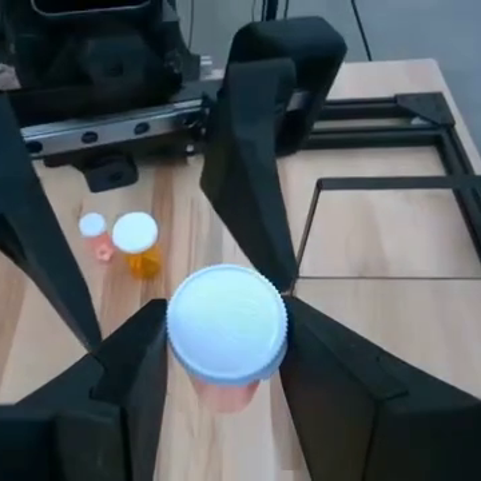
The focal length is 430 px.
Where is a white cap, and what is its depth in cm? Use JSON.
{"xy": [229, 321], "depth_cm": 8.7}
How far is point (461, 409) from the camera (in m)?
0.043
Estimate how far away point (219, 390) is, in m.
0.088
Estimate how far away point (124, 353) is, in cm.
7.3
